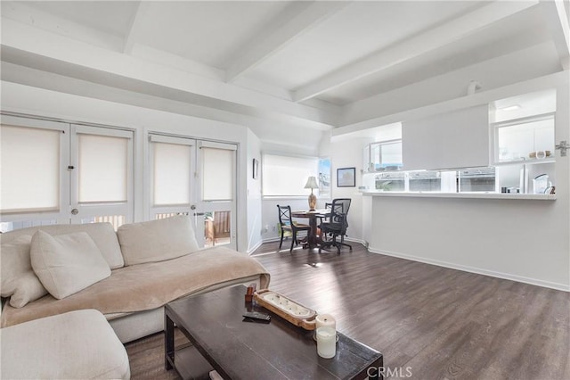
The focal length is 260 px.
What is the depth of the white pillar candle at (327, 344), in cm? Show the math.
Opposite edges: (325, 327), (325, 358)
Actual size ≈ 14.8 cm
Size in pixels = 358 − 327 = 31 px
Distance = focal length × actual size / size in pixels = 260 × 14.8 / 31 = 124.1 cm
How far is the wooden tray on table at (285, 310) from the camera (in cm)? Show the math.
Opposite edges: (254, 293), (316, 323)
Actual size ≈ 42.2 cm
Size in pixels = √((316 − 254)² + (323 − 293)²) = 69 px
Distance = focal length × actual size / size in pixels = 260 × 42.2 / 69 = 159.0 cm
